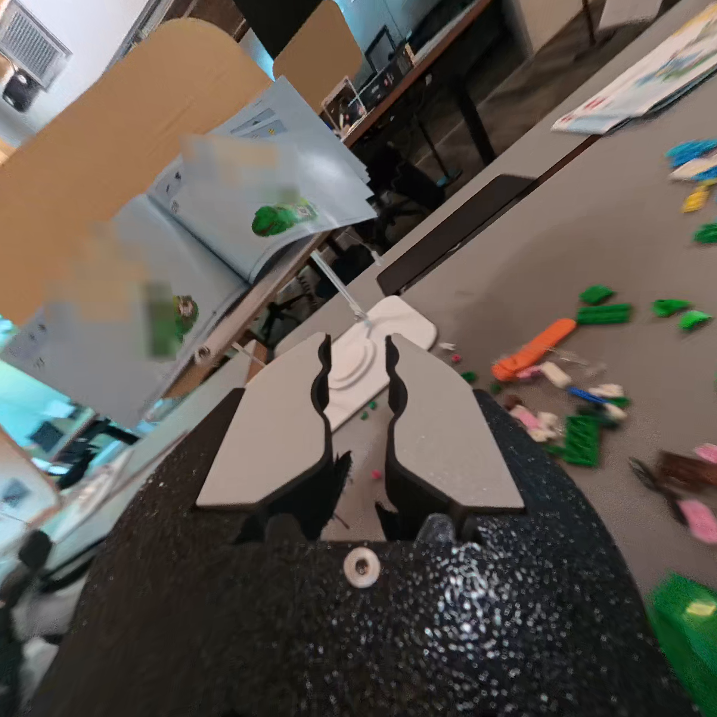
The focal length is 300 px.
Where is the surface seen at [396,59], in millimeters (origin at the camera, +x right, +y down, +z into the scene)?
(161, -1269, 1278)

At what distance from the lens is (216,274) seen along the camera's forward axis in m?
0.291

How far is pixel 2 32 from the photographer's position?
2.390 m

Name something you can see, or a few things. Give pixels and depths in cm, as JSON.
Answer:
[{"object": "grey table", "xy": [504, 264], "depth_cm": 34.5}, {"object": "green baseplate", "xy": [690, 628], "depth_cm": 12.0}]

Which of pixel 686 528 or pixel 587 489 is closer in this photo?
pixel 686 528

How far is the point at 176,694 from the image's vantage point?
3.8 centimetres

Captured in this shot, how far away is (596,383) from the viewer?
0.684ft

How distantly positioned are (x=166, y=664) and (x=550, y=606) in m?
0.055

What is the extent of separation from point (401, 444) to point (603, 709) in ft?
0.159

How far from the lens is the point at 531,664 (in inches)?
1.58

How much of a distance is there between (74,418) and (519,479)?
5.751 m

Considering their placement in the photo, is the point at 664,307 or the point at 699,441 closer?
the point at 699,441

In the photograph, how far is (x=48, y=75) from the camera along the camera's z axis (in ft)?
8.402

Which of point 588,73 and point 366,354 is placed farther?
point 588,73

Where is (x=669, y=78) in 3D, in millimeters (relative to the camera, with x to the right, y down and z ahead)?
(354, -318, 343)

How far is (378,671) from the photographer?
40mm

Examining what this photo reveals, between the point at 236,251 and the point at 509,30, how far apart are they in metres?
4.423

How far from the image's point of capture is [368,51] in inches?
82.11
